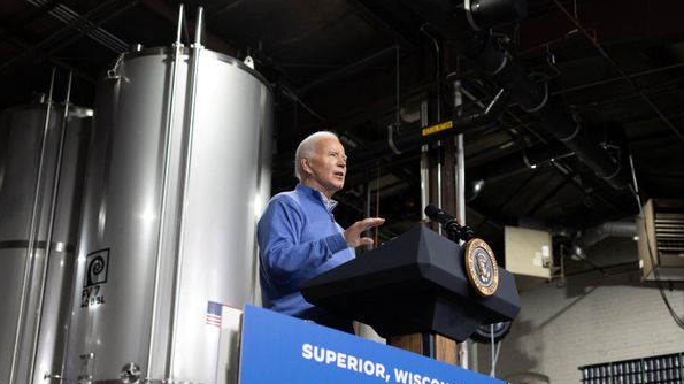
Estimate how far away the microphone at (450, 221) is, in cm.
268.4
